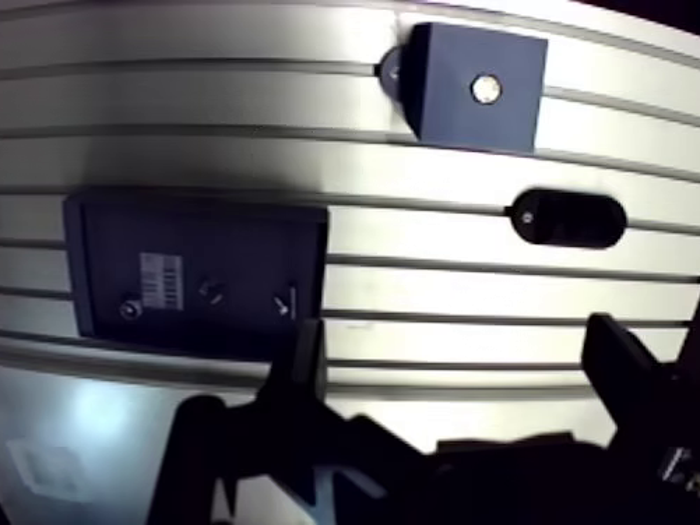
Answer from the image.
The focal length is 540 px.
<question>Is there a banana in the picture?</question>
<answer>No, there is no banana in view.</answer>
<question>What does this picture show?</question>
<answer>A robot gripper's view of a grooved metal surface holding a dark shallow tray with small parts in it, a dark blue block with a round metallic piece, and a black oval fixture.</answer>
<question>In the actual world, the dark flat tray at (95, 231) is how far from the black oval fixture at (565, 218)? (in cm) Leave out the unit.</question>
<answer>37.6</answer>
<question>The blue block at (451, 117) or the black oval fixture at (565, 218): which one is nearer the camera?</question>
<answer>blue block</answer>
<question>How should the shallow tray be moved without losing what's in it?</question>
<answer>Keep it level and move it slowly.</answer>
